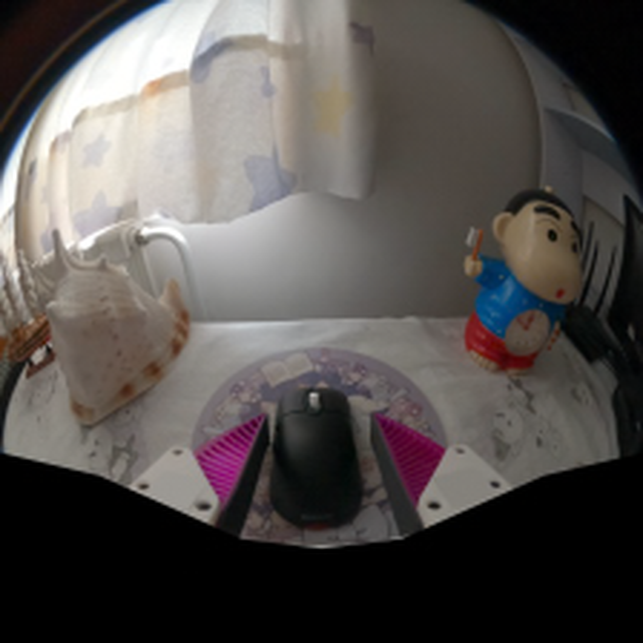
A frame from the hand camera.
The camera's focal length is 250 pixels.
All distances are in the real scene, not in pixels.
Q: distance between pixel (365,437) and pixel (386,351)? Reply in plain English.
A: The segment joining pixel (365,437) and pixel (386,351) has a length of 11.1 centimetres.
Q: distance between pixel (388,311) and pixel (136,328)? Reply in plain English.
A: The segment joining pixel (388,311) and pixel (136,328) has a length of 54.4 centimetres.
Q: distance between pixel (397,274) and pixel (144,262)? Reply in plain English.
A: The segment joining pixel (397,274) and pixel (144,262) has a length of 59.1 centimetres.
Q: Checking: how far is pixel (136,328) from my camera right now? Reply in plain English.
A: The camera's distance to pixel (136,328) comes out to 20.6 centimetres.
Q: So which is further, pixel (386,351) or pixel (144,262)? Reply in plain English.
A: Out of pixel (386,351) and pixel (144,262), the one further from the camera is pixel (144,262).
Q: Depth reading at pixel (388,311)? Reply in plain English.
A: In camera coordinates, pixel (388,311) has a depth of 61.4 centimetres.
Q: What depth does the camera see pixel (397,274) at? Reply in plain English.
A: Pixel (397,274) is at a depth of 54.2 centimetres.
